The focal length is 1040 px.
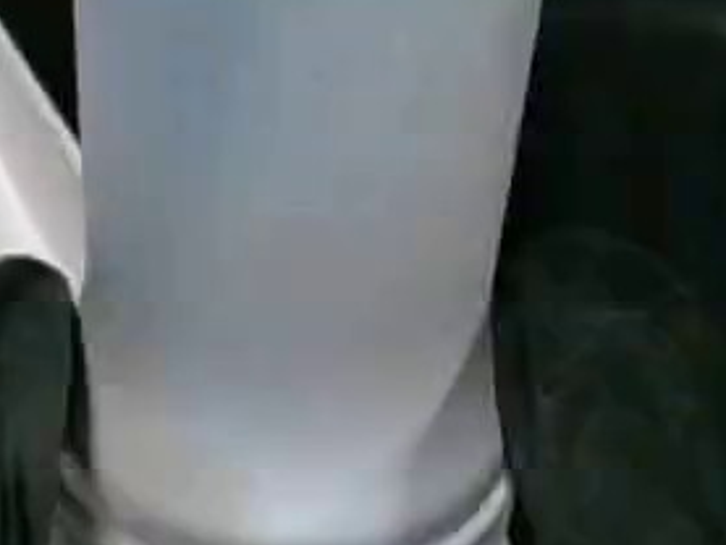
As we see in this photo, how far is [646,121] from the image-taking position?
1.002 ft

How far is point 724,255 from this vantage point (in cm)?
26.4

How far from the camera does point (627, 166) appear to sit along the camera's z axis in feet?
0.94

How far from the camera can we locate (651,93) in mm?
317

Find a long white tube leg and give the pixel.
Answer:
(297,87)
